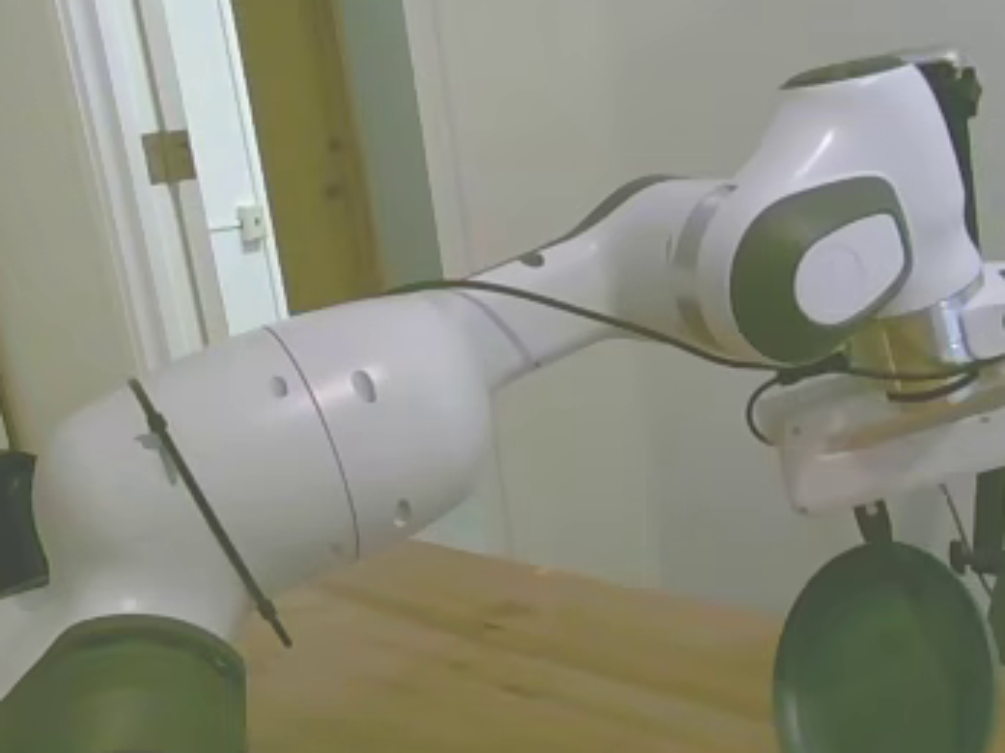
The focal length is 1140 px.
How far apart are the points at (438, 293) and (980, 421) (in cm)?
32.4
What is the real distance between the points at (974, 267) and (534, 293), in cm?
23.7
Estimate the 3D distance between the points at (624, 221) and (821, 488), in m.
0.203
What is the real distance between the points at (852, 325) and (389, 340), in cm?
23.4
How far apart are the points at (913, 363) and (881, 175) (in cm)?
10.9
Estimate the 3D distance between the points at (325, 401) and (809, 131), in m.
0.284
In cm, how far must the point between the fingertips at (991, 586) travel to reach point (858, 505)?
11.0
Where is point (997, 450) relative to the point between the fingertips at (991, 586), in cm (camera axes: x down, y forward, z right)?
-8.9, -6.1, -2.2
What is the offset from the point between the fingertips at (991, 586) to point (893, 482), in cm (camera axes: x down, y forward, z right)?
-6.9, -4.4, -7.7
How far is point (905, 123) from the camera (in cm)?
57.3
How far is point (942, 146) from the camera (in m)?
0.588
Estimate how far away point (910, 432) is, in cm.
66.6
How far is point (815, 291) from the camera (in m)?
0.550
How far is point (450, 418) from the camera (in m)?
0.476
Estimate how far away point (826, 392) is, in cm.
67.1
